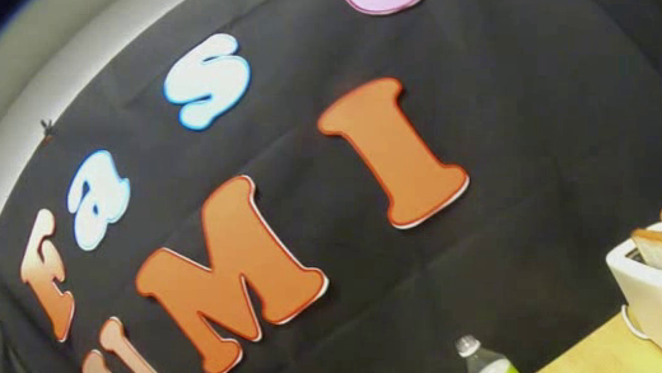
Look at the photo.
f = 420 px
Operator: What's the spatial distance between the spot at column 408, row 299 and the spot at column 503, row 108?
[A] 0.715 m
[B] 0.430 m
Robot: B
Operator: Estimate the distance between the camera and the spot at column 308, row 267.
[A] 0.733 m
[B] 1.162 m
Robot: A
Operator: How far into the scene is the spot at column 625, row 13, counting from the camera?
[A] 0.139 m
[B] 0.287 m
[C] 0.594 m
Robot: C
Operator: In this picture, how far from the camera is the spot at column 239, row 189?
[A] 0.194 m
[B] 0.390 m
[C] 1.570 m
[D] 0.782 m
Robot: D
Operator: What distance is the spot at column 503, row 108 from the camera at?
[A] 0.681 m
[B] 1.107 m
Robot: A
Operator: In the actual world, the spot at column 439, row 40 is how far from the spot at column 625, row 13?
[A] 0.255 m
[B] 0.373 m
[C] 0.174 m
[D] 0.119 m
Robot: B
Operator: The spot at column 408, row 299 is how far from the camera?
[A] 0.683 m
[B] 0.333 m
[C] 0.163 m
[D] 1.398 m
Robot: A
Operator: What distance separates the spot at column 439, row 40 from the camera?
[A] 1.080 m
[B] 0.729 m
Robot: B
